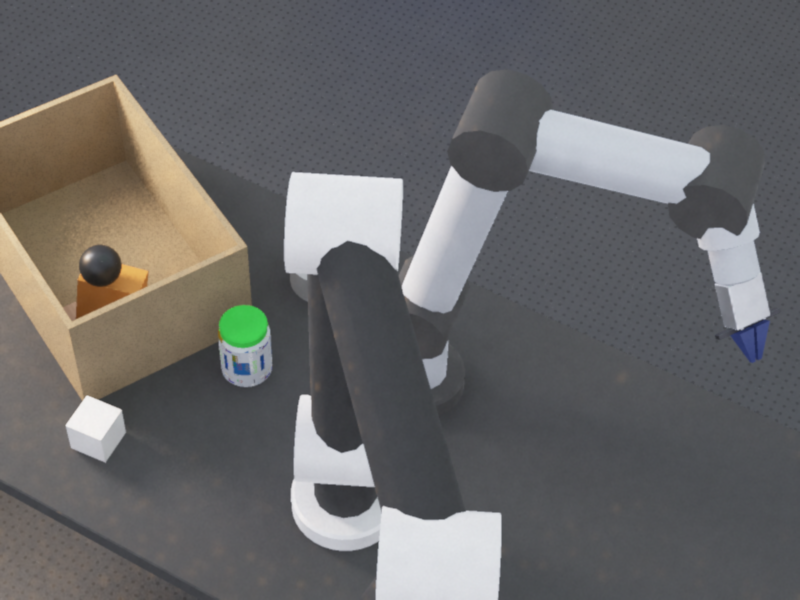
camera range to the block seen at (96, 428): 2.18 metres
camera range to the ball seen at (100, 265): 2.21 metres
camera range to the jar seen at (245, 346): 2.21 metres
camera range to pixel (31, 94): 3.57 metres
